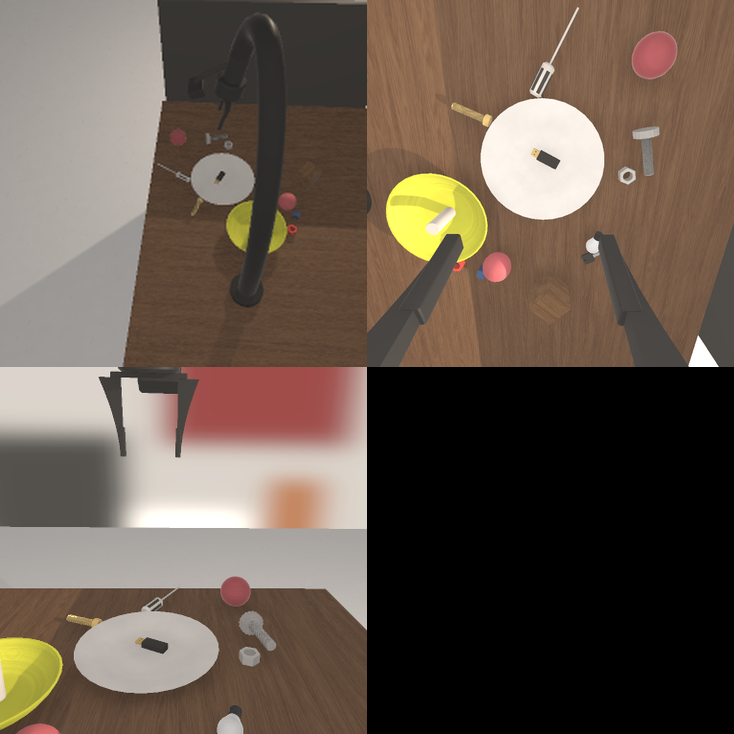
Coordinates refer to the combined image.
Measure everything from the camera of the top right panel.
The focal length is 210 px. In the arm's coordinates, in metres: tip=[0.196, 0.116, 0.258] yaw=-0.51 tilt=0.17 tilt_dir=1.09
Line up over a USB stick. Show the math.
USB stick: at (545, 157)
Where the gripper would land: (546, 148)
Error right in the image ≈ -0.002 m
Error up in the image ≈ -0.015 m
Image right, in the arm's axes = (cos(yaw), sin(yaw)) = (cos(-0.51), sin(-0.51)) = (0.873, -0.488)
Image up, in the arm's axes = (-sin(yaw), cos(yaw)) = (0.488, 0.873)
Move = error right * image right + error up * image up = -0.002 * (0.873, -0.488) + (-0.015) * (0.488, 0.873) = (-0.009, -0.012) m
Target = tip + move = (0.196, 0.116) + (-0.009, -0.012) = (0.187, 0.104) m
Distance to move = sqrt((-0.009)^2 + (-0.012)^2) = 0.015 m
Lined up to begin with (within 0.02 m)? 0.015 < 0.02, so yes
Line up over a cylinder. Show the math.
Cylinder: at (441, 221)
Where the gripper would land: (546, 148)
Error right in the image ≈ -0.174 m
Error up in the image ≈ -0.112 m
Image right, in the arm's axes = (cos(yaw), sin(yaw)) = (cos(-0.51), sin(-0.51)) = (0.873, -0.488)
Image up, in the arm's axes = (-sin(yaw), cos(yaw)) = (0.488, 0.873)
Move = error right * image right + error up * image up = -0.174 * (0.873, -0.488) + (-0.112) * (0.488, 0.873) = (-0.207, -0.013) m
Target = tip + move = (0.196, 0.116) + (-0.207, -0.013) = (-0.011, 0.103) m
Distance to move = sqrt((-0.207)^2 + (-0.013)^2) = 0.207 m
Lined up to begin with (within 0.02 m)? 0.207 >= 0.02, so no
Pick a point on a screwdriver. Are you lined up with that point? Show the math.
Screwdriver: at (546, 70)
Where the gripper would land: (546, 148)
Error right in the image ≈ 0.001 m
Error up in the image ≈ 0.114 m
Image right, in the arm's axes = (cos(yaw), sin(yaw)) = (cos(-0.51), sin(-0.51)) = (0.873, -0.488)
Image up, in the arm's axes = (-sin(yaw), cos(yaw)) = (0.488, 0.873)
Move = error right * image right + error up * image up = 0.001 * (0.873, -0.488) + 0.114 * (0.488, 0.873) = (0.057, 0.099) m
Target = tip + move = (0.196, 0.116) + (0.057, 0.099) = (0.253, 0.215) m
Distance to move = sqrt(0.057^2 + 0.099^2) = 0.114 m
Lined up (within 0.02 m)? 0.114 >= 0.02, so no
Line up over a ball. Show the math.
Ball: at (654, 55)
Where the gripper would land: (546, 148)
Error right in the image ≈ 0.139 m
Error up in the image ≈ 0.126 m
Image right, in the arm's axes = (cos(yaw), sin(yaw)) = (cos(-0.51), sin(-0.51)) = (0.873, -0.488)
Image up, in the arm's axes = (-sin(yaw), cos(yaw)) = (0.488, 0.873)
Move = error right * image right + error up * image up = 0.139 * (0.873, -0.488) + 0.126 * (0.488, 0.873) = (0.183, 0.042) m
Target = tip + move = (0.196, 0.116) + (0.183, 0.042) = (0.379, 0.158) m
Distance to move = sqrt(0.183^2 + 0.042^2) = 0.188 m
Lined up to begin with (within 0.02 m)? 0.188 >= 0.02, so no
